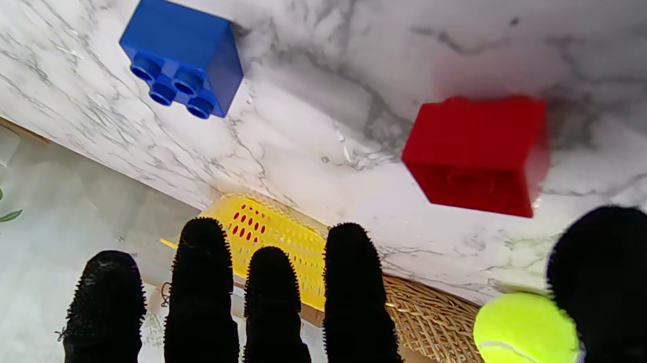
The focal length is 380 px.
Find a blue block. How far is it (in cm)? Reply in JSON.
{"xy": [178, 43], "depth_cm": 11.9}
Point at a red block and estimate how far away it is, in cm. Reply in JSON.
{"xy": [475, 152], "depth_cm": 10.0}
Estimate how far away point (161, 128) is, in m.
0.263
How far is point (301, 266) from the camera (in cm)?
35.0
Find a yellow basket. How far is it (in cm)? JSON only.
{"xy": [262, 225], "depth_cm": 34.4}
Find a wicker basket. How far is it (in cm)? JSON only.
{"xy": [432, 314], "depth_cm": 41.2}
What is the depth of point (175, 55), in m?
0.118
